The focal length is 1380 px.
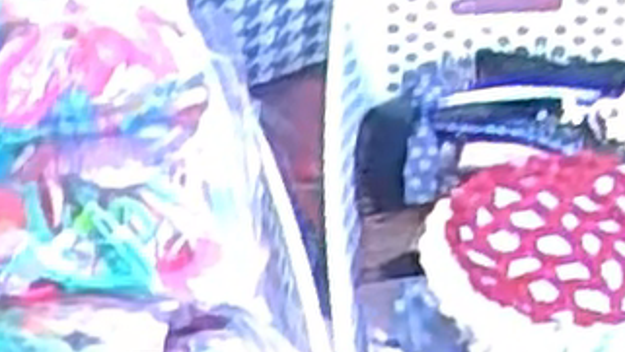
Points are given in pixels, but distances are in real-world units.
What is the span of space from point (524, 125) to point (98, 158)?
0.869 ft

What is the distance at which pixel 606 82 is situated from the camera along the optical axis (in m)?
0.767

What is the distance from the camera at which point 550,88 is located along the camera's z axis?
766 mm

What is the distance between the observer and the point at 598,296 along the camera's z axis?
1.867 feet

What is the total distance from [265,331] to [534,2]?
0.274 m

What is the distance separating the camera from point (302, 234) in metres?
0.713

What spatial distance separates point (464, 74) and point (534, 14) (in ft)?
0.166

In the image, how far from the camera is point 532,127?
0.739 m

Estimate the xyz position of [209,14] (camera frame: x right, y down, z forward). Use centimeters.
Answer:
(-5.6, -8.7, 74.1)

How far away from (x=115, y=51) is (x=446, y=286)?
17.2 cm

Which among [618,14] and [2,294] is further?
[618,14]

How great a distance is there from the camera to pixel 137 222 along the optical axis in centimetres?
55.4

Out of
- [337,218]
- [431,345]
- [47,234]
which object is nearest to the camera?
[47,234]

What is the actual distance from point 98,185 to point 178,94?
0.058m

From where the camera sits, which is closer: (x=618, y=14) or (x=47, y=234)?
(x=47, y=234)

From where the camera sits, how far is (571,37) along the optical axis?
78.7 cm

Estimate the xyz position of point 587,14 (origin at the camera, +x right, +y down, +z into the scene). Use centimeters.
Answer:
(15.0, -8.9, 77.5)

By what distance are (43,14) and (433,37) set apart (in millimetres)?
277

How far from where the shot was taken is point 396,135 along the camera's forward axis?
76.7 cm

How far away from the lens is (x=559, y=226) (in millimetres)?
589

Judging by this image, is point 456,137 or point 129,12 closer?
point 129,12

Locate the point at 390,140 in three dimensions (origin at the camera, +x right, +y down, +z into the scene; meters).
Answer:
(0.042, -0.019, 0.763)

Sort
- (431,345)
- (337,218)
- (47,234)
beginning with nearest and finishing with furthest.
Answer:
(47,234) → (431,345) → (337,218)
